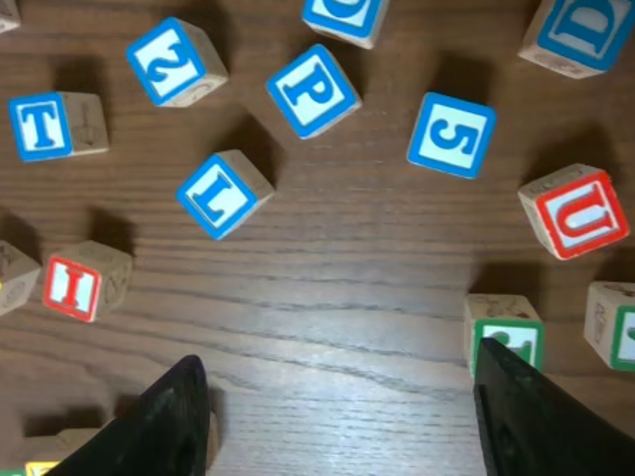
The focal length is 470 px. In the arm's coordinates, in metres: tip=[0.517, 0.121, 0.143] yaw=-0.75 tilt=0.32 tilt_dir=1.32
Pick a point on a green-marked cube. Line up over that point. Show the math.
Green-marked cube: pixel (506, 328)
Going straight down, the gripper lands at: (374, 241)
Gap right in the picture: about 0.060 m
Gap up in the picture: about -0.031 m
Picture right, in the arm's axes = (cos(yaw), sin(yaw)) = (cos(-0.75), sin(-0.75)) = (0.732, -0.682)
Picture up, in the arm's axes = (-sin(yaw), cos(yaw)) = (0.682, 0.732)
Move = gap right * picture right + gap up * picture up = 0.060 * (0.732, -0.682) + (-0.031) * (0.682, 0.732) = (0.023, -0.064) m
Target = tip + move = (0.517, 0.121) + (0.023, -0.064) = (0.540, 0.057) m
Distance to move = sqrt(0.023^2 + (-0.064)^2) = 0.068 m
Lined up already (within 0.02 m)? 0.068 >= 0.02, so no
